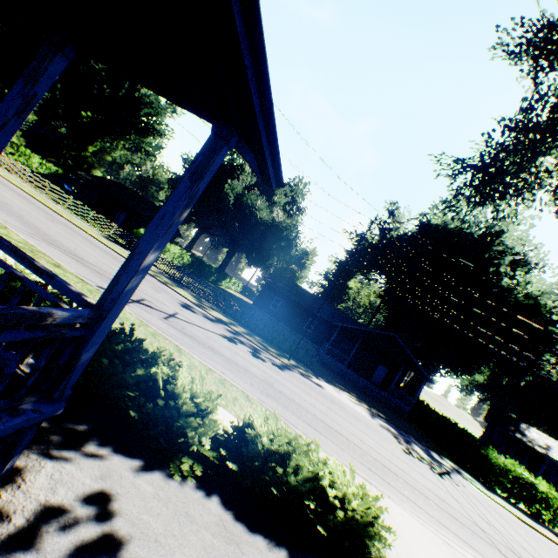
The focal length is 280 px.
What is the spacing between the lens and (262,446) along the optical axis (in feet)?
16.8

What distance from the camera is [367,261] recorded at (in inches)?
2213

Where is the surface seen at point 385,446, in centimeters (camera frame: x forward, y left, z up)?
(1327, -508, -798)

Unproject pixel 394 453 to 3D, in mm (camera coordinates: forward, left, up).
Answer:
(13023, -5393, -8160)

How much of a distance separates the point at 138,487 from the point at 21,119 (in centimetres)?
499

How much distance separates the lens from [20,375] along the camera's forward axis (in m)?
2.93

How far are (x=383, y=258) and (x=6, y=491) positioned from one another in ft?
180

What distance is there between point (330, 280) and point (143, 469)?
60702 mm

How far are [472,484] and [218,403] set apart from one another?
19981 mm

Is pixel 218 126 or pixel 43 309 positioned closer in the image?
pixel 43 309

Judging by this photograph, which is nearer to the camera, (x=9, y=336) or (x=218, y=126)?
(x=9, y=336)

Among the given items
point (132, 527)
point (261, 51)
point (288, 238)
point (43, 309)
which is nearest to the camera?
point (261, 51)

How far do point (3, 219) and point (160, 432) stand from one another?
12.7m

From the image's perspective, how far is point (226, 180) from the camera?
43.5 metres

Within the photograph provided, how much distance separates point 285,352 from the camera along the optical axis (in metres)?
22.2

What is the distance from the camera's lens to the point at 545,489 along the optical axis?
18.5 m

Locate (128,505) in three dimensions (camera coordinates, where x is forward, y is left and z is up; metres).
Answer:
(3.48, 1.88, -2.82)

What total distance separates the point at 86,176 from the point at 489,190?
146 feet

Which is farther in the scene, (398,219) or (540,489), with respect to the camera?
(398,219)

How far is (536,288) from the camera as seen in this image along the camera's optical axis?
1323 inches

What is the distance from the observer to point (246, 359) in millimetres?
13227

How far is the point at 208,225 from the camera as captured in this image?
64.1 meters

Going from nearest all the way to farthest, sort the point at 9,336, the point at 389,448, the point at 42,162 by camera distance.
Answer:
1. the point at 9,336
2. the point at 389,448
3. the point at 42,162
